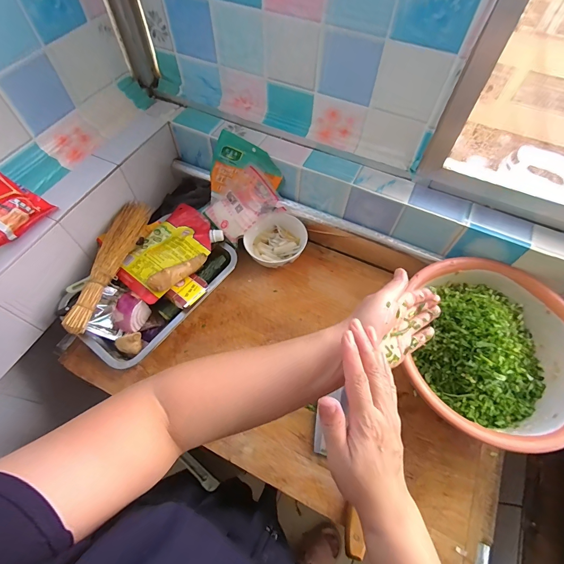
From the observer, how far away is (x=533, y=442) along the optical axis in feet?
1.386

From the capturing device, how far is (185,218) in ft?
2.167

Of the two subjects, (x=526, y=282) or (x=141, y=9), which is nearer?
(x=526, y=282)

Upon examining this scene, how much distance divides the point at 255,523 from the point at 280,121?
0.675 metres

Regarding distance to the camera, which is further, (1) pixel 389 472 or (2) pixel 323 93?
(2) pixel 323 93

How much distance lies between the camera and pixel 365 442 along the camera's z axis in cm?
26.8

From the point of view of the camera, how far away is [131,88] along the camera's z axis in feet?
2.175

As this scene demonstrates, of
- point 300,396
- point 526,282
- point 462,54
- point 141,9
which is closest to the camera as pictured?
point 300,396

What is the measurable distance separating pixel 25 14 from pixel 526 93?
27.59 inches

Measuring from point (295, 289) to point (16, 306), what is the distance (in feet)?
1.554

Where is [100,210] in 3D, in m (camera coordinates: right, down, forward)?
(-0.337, -0.133, 0.598)

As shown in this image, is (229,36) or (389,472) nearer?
(389,472)

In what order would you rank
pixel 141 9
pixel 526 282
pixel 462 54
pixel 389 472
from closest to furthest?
pixel 389 472 → pixel 462 54 → pixel 526 282 → pixel 141 9

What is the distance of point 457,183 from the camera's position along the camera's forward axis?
1.822ft

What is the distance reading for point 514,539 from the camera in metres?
0.564

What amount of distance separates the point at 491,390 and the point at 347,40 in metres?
0.555

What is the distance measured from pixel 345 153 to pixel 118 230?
45.3 centimetres

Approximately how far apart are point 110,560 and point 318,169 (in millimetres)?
576

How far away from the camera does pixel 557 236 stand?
52.7 cm

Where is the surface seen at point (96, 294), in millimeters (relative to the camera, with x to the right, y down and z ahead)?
(-321, 22, 558)

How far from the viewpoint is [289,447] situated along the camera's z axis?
0.515m

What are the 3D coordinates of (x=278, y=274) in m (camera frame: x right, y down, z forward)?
(-0.008, -0.016, 0.664)

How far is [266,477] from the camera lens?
1.622ft
